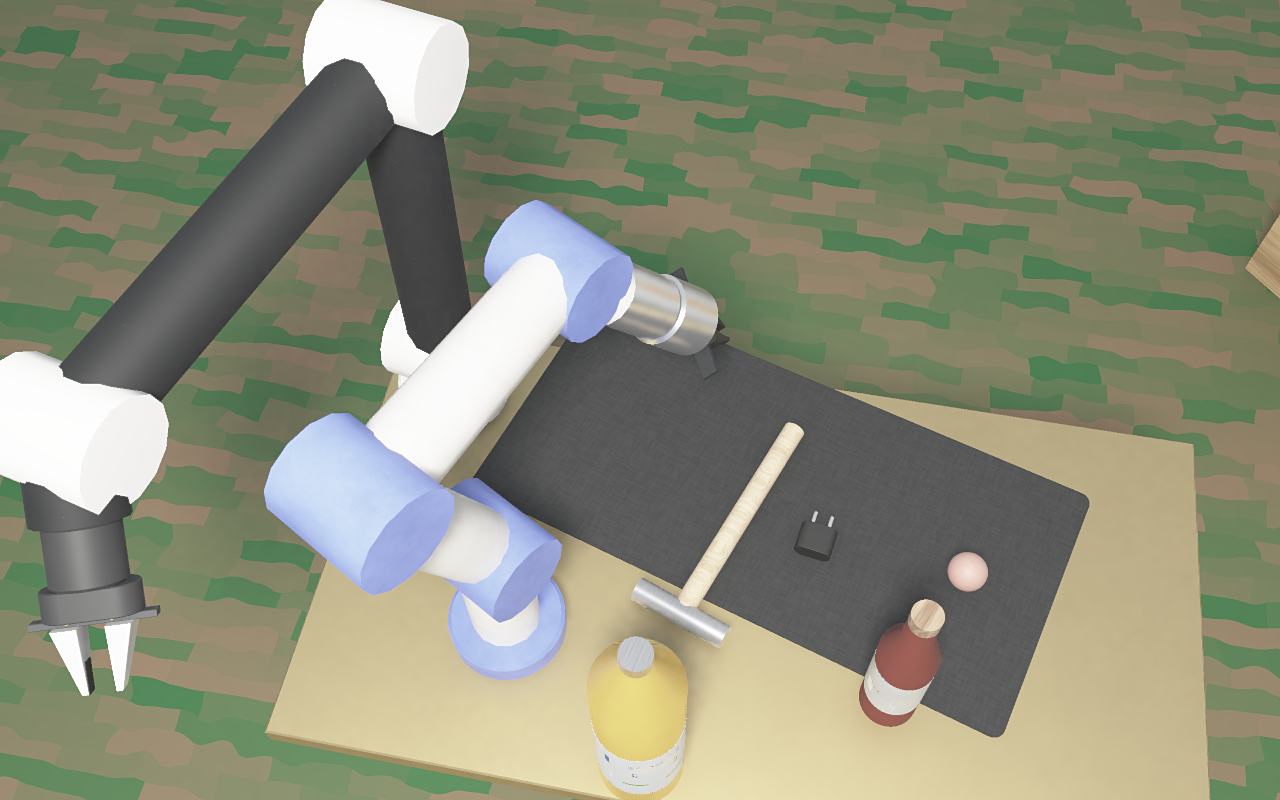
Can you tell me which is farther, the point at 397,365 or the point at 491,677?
the point at 397,365

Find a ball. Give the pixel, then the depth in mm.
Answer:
(967, 571), 1324 mm

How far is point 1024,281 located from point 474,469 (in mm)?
1521

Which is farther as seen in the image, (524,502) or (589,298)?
(524,502)

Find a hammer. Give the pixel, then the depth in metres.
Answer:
[719,551], 1.357 metres

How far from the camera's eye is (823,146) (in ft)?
9.053

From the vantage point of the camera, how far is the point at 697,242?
103.14 inches

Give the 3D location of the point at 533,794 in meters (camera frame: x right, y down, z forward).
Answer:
(-0.174, 0.646, 2.016)

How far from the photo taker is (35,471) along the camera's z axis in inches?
36.18

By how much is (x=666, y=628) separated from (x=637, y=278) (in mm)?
393

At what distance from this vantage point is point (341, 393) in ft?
7.979

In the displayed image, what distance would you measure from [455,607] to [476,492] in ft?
0.686

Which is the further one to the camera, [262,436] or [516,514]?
[262,436]

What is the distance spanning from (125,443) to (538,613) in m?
0.495

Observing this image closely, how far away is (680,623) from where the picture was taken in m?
1.321

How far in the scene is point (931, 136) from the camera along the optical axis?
2.770 metres

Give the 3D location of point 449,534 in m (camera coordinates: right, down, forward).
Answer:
(-0.155, 0.110, 1.003)

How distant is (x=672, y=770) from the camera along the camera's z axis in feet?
3.877

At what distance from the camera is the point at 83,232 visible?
2.659 m
